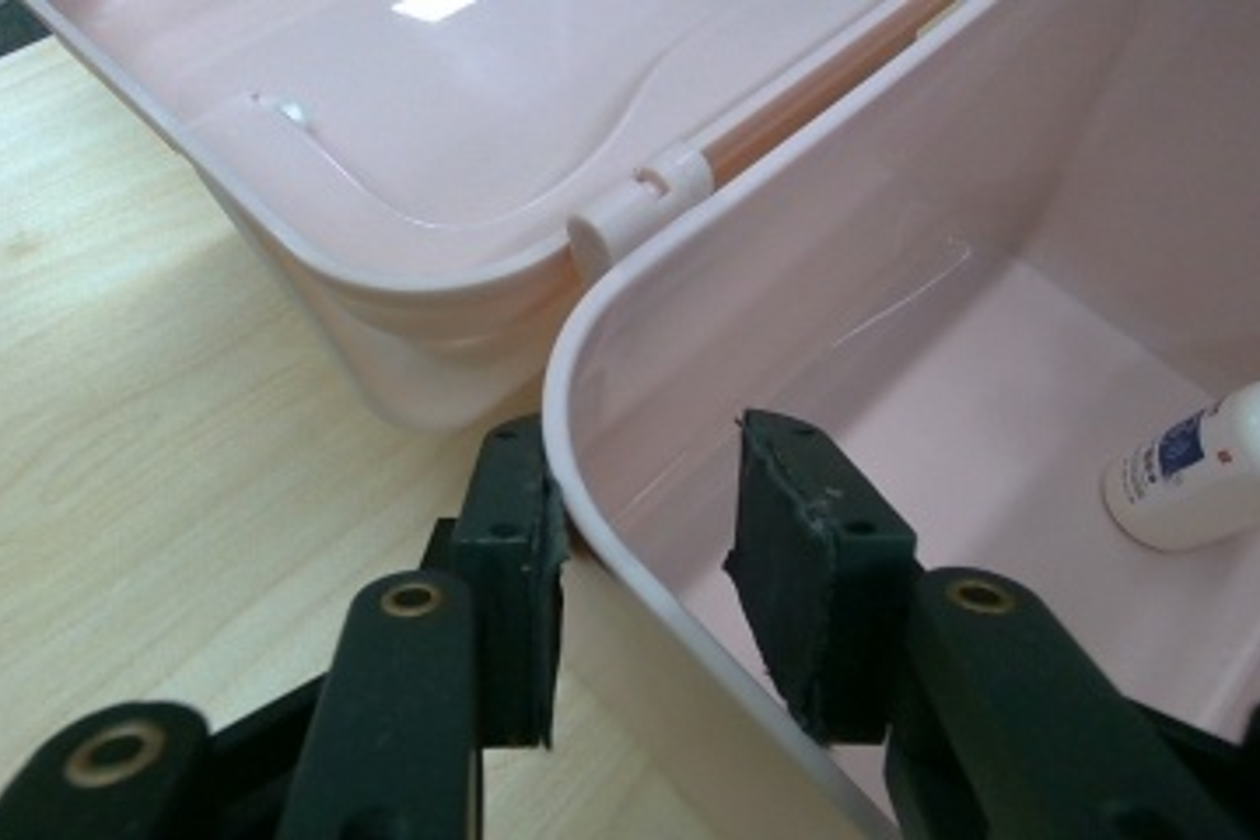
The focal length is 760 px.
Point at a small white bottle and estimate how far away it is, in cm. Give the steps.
Pixel: (1233, 467)
Edges: (1207, 412), (1248, 524)
Size in pixels = √((1248 − 1207)² + (524 − 412)²) = 119 px
Physical size ≈ 3.1 cm
Depth = focal length × physical size / size in pixels = 760 × 3.1 / 119 = 19.8 cm
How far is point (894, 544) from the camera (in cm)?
7.1
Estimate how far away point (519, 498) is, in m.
0.08
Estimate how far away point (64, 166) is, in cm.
25.6
